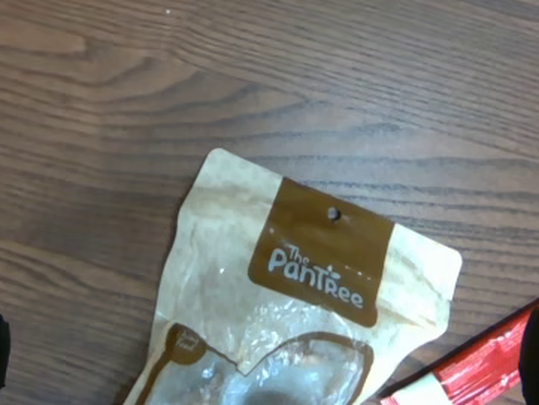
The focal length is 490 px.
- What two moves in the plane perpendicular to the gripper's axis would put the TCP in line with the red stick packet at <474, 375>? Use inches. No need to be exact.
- right by 5 in and down by 6 in
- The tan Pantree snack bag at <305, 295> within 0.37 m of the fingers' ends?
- yes
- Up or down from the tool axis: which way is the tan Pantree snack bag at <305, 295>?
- down
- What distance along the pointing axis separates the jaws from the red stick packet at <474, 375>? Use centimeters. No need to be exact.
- approx. 12 cm
